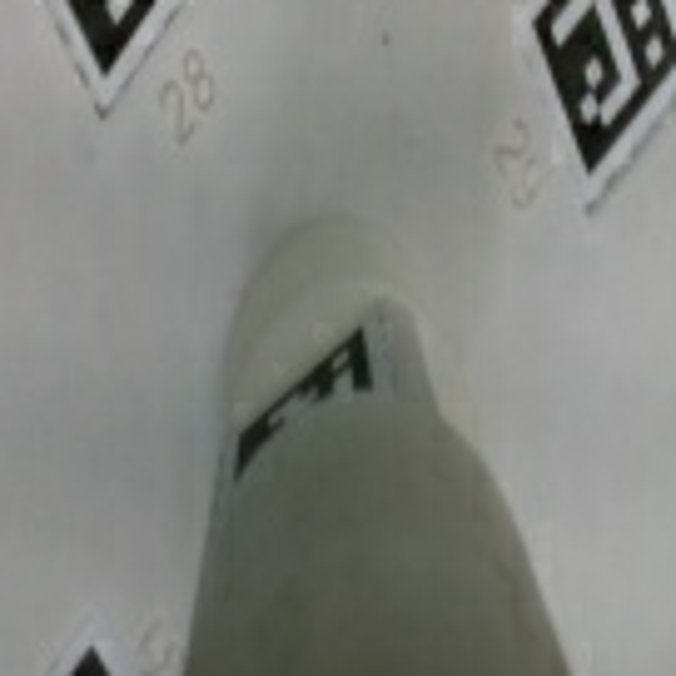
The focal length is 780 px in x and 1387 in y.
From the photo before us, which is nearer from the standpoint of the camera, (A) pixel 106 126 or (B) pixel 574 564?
(A) pixel 106 126

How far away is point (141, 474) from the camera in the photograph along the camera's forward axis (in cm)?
14.7

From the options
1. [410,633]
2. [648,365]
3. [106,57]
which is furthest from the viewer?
[648,365]

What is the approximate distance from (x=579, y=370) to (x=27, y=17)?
10.7 centimetres

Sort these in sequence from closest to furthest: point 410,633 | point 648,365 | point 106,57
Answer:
point 410,633, point 106,57, point 648,365

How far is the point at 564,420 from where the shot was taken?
6.09 inches

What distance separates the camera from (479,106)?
143 millimetres

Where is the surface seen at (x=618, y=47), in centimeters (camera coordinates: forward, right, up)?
(14.4, 5.1, 3.0)

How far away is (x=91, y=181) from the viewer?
0.451ft

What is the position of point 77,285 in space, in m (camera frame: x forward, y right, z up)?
(0.140, -0.047, 0.005)

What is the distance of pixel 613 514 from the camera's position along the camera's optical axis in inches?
6.26

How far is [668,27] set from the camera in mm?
145

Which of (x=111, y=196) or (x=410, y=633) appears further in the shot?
(x=111, y=196)

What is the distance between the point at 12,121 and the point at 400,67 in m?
0.068

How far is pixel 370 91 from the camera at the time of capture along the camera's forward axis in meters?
0.141

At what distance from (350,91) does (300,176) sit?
12 millimetres

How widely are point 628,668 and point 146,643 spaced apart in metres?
0.099

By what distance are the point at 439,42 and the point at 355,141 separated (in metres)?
0.018

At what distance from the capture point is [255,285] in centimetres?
14.2

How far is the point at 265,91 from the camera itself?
0.454 ft

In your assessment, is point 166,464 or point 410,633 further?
point 166,464

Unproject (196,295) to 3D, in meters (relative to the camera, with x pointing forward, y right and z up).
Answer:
(0.143, -0.026, 0.004)

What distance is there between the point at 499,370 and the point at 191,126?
2.50 inches
